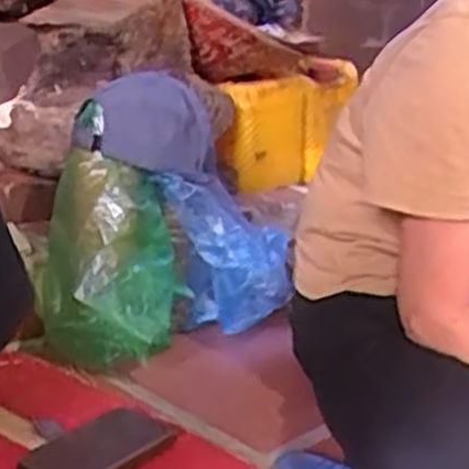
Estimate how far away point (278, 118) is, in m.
1.473
